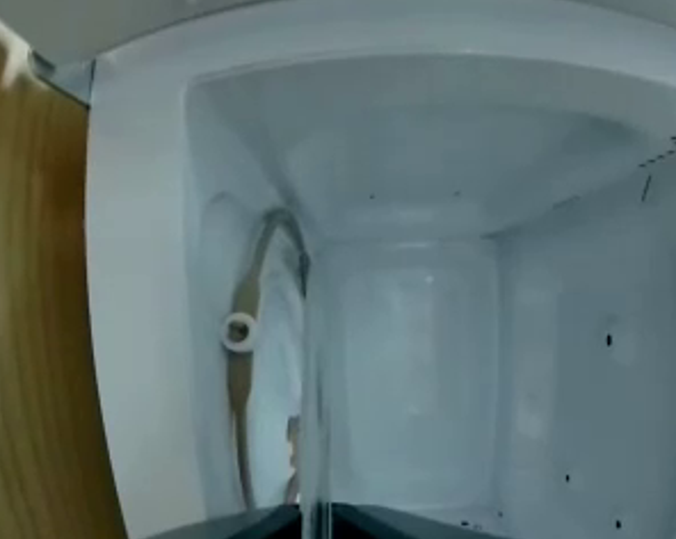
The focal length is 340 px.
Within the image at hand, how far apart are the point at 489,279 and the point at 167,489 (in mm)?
325

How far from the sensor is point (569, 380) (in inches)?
8.51

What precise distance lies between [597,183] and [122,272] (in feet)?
0.73

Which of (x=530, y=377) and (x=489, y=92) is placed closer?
(x=489, y=92)

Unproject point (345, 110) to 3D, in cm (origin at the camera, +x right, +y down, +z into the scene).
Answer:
(0.3, -4.6, 10.0)

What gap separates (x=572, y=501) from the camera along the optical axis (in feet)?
0.62

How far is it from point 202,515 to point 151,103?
100 millimetres

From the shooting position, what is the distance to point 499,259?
32.5cm

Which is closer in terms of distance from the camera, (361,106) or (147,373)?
(147,373)

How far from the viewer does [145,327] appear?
69 millimetres

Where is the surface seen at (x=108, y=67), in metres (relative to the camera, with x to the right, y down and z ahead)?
(-0.055, -0.054, 0.073)

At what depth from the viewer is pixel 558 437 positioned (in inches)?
8.66

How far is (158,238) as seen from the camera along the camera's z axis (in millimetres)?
71

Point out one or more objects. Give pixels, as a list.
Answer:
- clear glass turntable plate [307,423]

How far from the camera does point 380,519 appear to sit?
0.07 meters

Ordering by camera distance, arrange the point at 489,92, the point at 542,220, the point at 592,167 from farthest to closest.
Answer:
the point at 542,220
the point at 592,167
the point at 489,92

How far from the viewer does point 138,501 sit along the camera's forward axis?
64 mm

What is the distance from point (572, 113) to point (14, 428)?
0.18m
